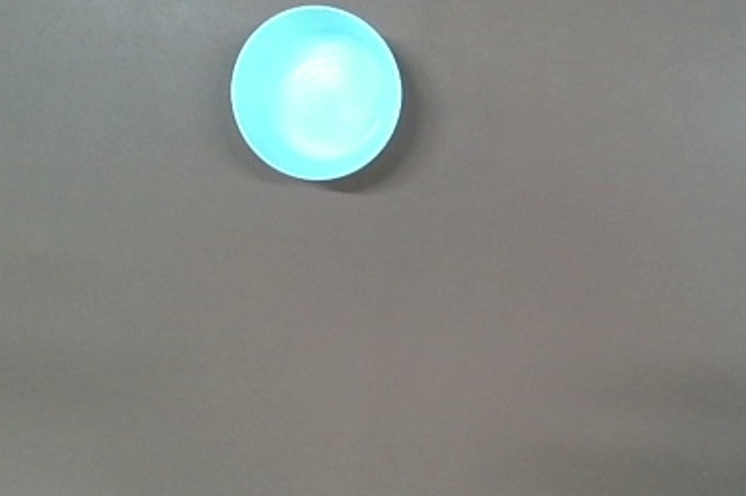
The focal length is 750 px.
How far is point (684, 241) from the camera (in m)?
0.564
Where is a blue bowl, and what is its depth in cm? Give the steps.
Location: (318, 84)
Edges: (315, 6), (315, 179)
Size in pixels = 179 − 6 = 173 px
Real size ≈ 12.1 cm
Depth = focal length × real size / size in pixels = 750 × 12.1 / 173 = 52.5 cm
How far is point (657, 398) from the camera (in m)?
0.579
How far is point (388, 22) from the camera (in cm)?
55.2
